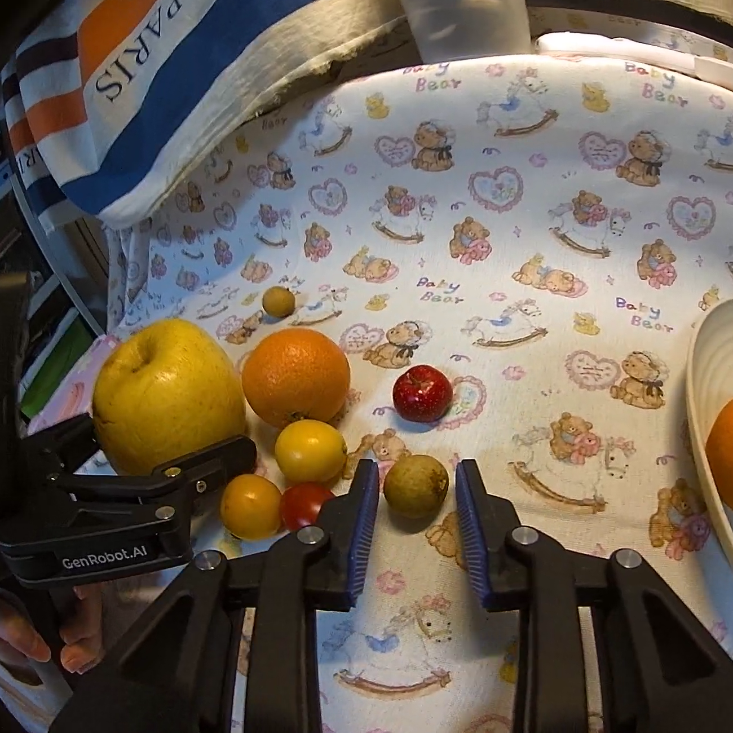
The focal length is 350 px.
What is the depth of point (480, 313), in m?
0.199
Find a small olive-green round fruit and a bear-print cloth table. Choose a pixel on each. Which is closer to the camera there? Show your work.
Small olive-green round fruit: pixel (415, 485), depth ≈ 11.7 cm
Bear-print cloth table: pixel (530, 186), depth ≈ 18.5 cm
Compare the depths: 11.7 < 18.5
Closer: small olive-green round fruit
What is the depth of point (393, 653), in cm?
9.3
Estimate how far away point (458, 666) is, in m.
0.087
